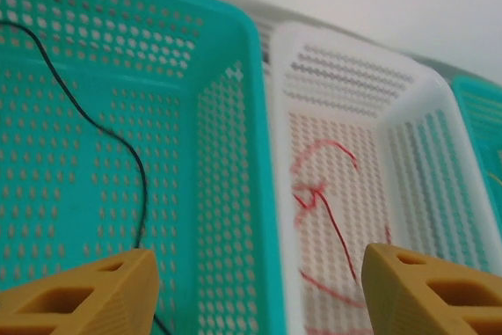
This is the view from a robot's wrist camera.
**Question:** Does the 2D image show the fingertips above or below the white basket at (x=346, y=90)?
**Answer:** The fingertips appear below the white basket at (x=346, y=90) in the 2D image.

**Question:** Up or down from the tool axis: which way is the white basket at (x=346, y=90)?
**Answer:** You'd move down.

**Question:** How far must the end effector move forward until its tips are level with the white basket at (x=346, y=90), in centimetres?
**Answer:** It's 34.5 cm.

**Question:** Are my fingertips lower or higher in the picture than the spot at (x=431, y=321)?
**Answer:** The fingertips are higher in the picture.

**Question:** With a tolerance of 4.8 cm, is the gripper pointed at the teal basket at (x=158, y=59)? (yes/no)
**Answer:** no

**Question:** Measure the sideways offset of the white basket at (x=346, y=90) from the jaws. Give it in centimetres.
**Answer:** I'd say 11.3 cm right.

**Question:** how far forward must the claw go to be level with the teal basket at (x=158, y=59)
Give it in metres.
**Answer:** Still 0.272 m.

